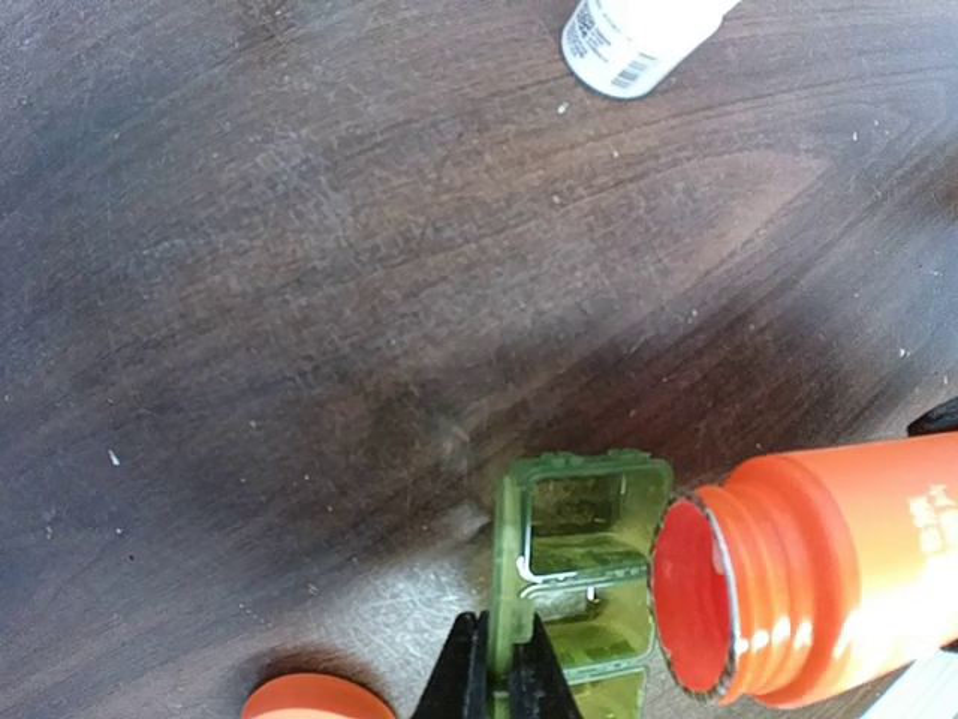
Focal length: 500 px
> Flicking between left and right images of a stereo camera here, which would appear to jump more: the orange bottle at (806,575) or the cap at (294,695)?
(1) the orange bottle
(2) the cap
1
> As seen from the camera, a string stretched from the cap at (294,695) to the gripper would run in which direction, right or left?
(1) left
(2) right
2
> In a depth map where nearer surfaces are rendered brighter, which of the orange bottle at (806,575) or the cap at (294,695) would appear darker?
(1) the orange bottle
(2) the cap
2
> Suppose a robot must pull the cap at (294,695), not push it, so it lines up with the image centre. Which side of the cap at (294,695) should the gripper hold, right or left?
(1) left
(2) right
2
